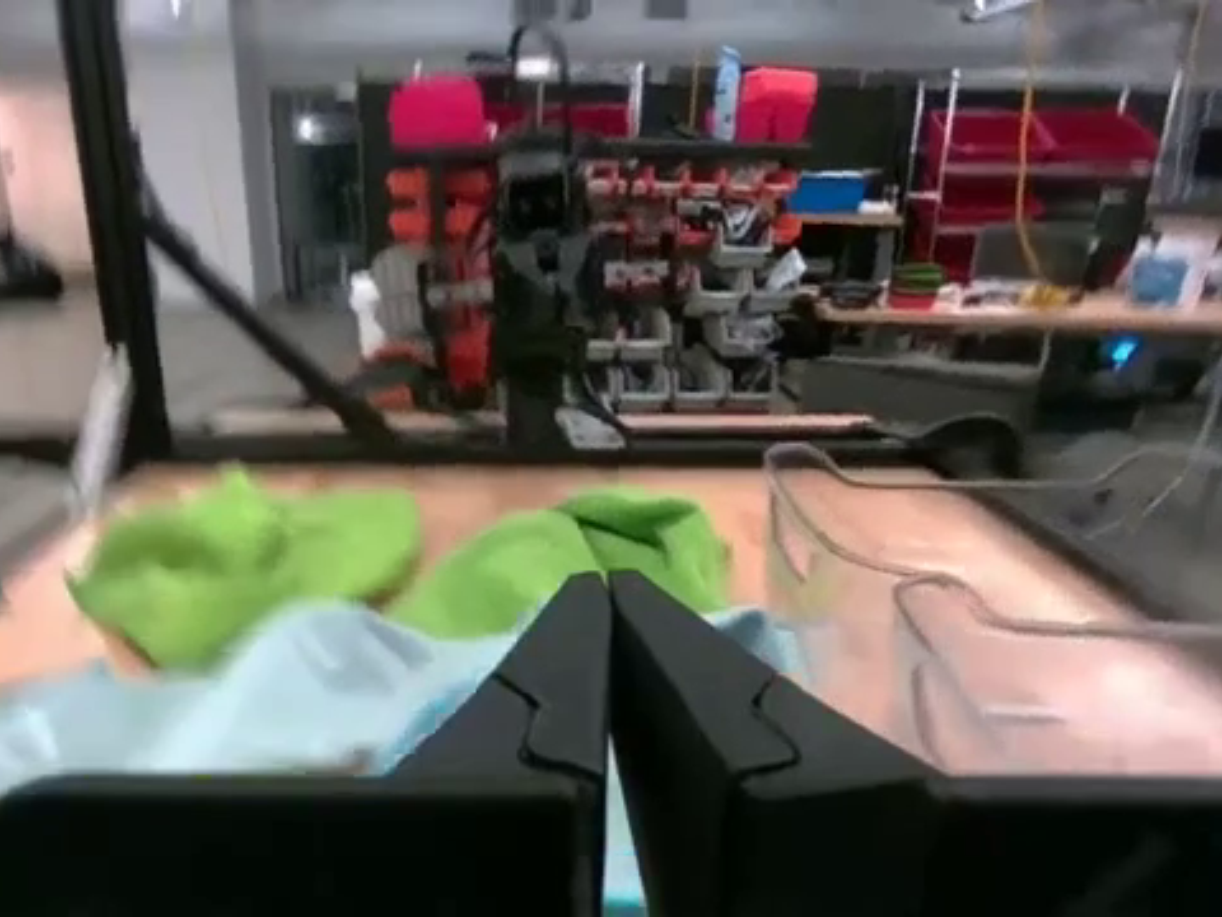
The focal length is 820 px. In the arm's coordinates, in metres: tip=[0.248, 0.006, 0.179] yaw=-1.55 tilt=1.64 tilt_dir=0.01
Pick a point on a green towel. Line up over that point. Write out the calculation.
Green towel: pixel (207, 559)
Going straight down, the gripper lands: below the picture
Error right in the picture ≈ -0.200 m
Error up in the picture ≈ 0.348 m
Picture right, in the arm's axes = (cos(yaw), sin(yaw)) = (cos(-1.55), sin(-1.55)) = (0.021, -1.000)
Picture up, in the arm's axes = (-sin(yaw), cos(yaw)) = (1.000, 0.021)
Move = error right × picture right + error up × picture up = -0.200 × (0.021, -1.000) + 0.348 × (1.000, 0.021) = (0.344, 0.207) m
Goal = tip + move = (0.248, 0.006) + (0.344, 0.207) = (0.592, 0.213) m
Length of the move = √(0.344² + 0.207²) = 0.401 m
Already lined up (within 0.02 m)? 0.401 ≥ 0.02, so no
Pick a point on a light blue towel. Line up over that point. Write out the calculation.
Light blue towel: pixel (339, 686)
Going straight down, the gripper lands: below the picture
Error right in the picture ≈ -0.104 m
Error up in the picture ≈ 0.250 m
Picture right, in the arm's axes = (cos(yaw), sin(yaw)) = (cos(-1.55), sin(-1.55)) = (0.021, -1.000)
Picture up, in the arm's axes = (-sin(yaw), cos(yaw)) = (1.000, 0.021)
Move = error right × picture right + error up × picture up = -0.104 × (0.021, -1.000) + 0.250 × (1.000, 0.021) = (0.248, 0.109) m
Goal = tip + move = (0.248, 0.006) + (0.248, 0.109) = (0.496, 0.115) m
Length of the move = √(0.248² + 0.109²) = 0.271 m
Already lined up (within 0.02 m)? 0.271 ≥ 0.02, so no
